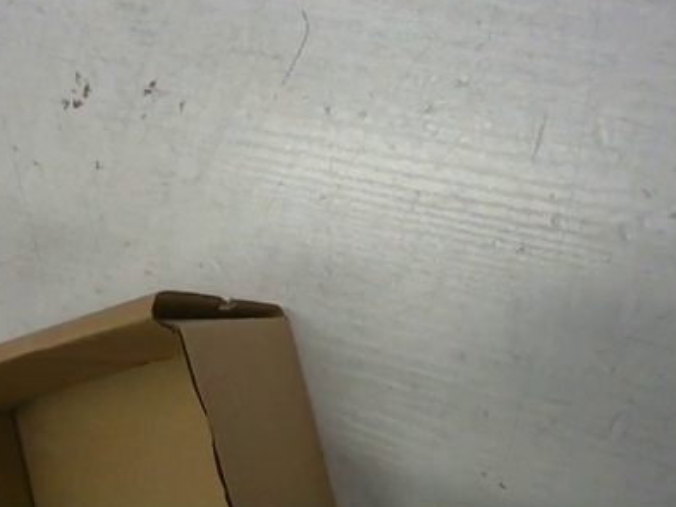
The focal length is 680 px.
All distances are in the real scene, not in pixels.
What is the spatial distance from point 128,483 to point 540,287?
12.9cm

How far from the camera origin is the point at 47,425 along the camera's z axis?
0.203 m

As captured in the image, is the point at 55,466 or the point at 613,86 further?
the point at 55,466

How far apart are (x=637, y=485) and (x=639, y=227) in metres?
0.059

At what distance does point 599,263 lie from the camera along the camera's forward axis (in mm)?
160

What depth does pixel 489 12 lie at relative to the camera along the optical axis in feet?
0.559

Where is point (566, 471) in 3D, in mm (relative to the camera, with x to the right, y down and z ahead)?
(54, 52, 159)

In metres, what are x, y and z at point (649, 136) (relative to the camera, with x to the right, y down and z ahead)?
(0.070, -0.026, 0.159)

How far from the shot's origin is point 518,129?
16.7cm

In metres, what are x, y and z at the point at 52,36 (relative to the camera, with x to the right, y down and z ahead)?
(-0.088, -0.066, 0.208)

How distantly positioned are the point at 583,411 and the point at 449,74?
88mm

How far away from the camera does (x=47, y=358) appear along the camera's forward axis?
0.147 m

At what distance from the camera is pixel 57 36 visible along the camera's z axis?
20.8 cm

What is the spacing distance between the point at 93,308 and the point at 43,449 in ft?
0.158

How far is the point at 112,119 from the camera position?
201mm

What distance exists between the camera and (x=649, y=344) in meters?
0.156

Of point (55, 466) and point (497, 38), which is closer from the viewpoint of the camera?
point (497, 38)

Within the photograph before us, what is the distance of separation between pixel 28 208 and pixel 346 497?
0.429ft

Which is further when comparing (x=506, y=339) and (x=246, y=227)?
(x=246, y=227)

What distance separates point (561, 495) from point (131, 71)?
16.4 centimetres

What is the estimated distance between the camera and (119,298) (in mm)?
197
